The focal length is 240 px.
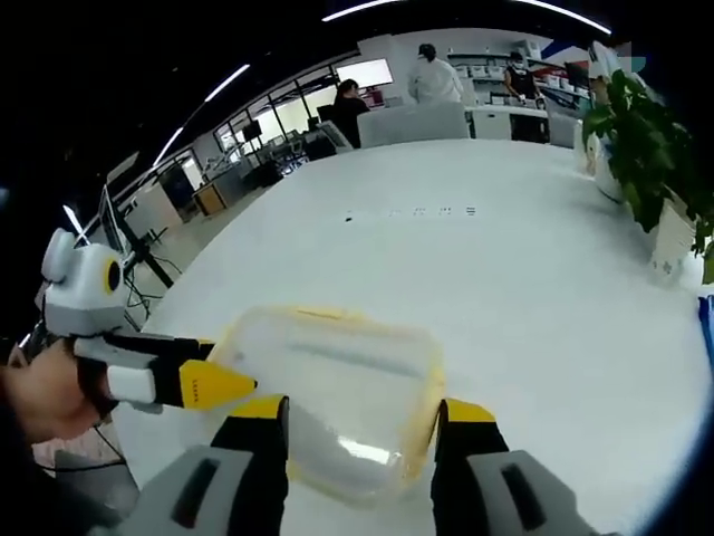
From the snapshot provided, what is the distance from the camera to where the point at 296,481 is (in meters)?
0.128

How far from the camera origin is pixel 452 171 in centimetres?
48.1

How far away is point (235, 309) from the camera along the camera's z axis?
0.332 meters

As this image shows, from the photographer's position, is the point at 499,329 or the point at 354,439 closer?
the point at 354,439

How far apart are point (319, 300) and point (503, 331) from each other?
21.3 centimetres

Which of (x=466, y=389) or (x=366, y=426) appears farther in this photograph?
(x=466, y=389)

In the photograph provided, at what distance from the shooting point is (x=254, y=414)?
0.270 feet

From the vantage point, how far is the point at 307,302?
0.969 feet

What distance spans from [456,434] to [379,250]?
10.94 inches

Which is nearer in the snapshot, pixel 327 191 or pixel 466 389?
pixel 466 389

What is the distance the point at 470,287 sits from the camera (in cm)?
23.6

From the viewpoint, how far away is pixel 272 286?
0.345 meters

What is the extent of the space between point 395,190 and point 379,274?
0.264 metres

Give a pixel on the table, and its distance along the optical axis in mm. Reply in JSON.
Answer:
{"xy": [524, 257], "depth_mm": 239}

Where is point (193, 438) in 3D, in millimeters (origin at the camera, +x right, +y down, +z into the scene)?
(-197, 183, 184)

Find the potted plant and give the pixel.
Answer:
(653, 145)

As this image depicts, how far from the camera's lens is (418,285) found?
0.261 m

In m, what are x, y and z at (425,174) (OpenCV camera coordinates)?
(0.160, -0.262, 0.498)

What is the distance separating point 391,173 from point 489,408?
56.5cm

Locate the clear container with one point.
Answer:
[335, 396]
